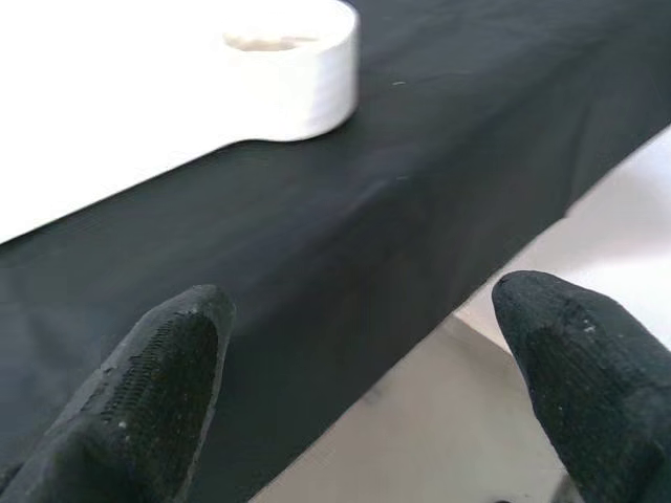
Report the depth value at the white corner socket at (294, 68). 6.9 in
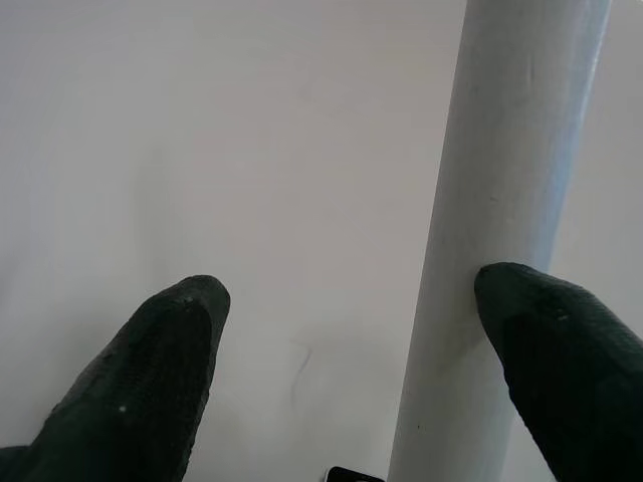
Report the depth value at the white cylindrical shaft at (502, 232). 3.9 in
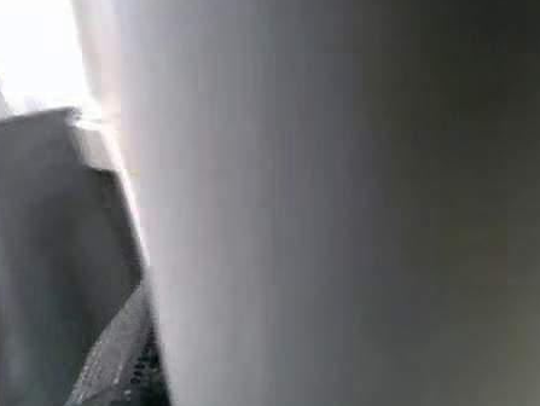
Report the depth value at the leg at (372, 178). 1.8 in
